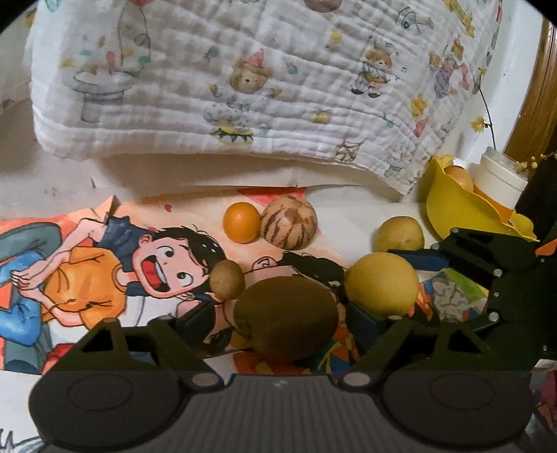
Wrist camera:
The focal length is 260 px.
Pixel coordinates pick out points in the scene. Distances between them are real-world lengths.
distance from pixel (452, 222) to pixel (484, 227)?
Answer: Estimated: 5.1cm.
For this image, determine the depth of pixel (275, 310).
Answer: Close to 13.5cm.
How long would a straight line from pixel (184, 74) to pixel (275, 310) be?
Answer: Estimated: 14.9cm.
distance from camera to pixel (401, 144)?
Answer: 26.3cm, roughly.
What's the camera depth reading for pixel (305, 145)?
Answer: It's 21.9cm away.
